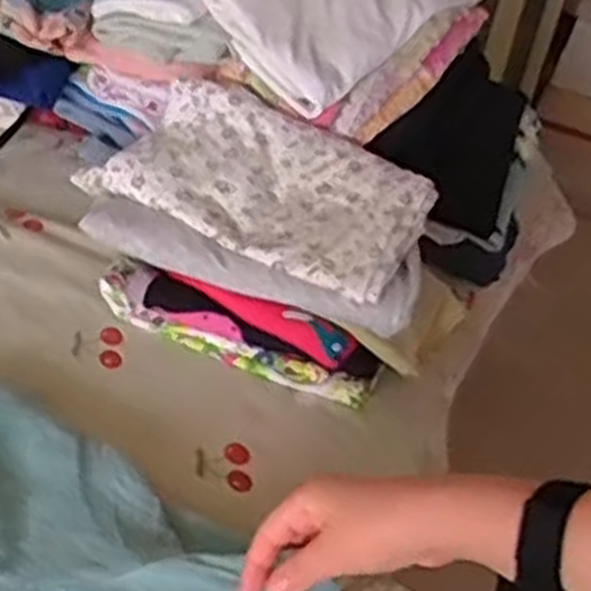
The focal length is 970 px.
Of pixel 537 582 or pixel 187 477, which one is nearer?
pixel 537 582

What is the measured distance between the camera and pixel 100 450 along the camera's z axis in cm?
68.6

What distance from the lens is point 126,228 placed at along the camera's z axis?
2.578 ft

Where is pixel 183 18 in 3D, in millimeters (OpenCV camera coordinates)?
(-101, -251, 862)

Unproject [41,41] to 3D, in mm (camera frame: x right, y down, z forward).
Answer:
(-244, -244, 903)

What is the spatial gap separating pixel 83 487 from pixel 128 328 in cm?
18.4

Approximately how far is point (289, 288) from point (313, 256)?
32mm

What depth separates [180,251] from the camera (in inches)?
30.74

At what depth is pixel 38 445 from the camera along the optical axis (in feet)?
2.236

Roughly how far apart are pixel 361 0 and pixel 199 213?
0.907 feet

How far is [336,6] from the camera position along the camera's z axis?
2.941 feet

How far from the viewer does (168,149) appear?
0.826 metres

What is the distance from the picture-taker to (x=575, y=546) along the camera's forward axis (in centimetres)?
49.3

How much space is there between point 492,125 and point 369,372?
33.7cm

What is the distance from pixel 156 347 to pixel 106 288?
0.217 feet

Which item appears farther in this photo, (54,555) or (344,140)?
(344,140)

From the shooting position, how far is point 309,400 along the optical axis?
31.08 inches

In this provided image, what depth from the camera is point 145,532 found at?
0.632 metres

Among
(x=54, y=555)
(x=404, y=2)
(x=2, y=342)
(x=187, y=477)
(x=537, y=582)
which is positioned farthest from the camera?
(x=404, y=2)

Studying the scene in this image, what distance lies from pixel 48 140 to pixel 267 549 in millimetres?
579

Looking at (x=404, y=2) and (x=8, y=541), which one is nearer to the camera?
(x=8, y=541)

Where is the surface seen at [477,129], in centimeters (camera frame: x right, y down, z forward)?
(18.0, -16.5, 97.4)

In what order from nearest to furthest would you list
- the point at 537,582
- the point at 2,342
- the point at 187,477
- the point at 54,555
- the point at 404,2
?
1. the point at 537,582
2. the point at 54,555
3. the point at 187,477
4. the point at 2,342
5. the point at 404,2
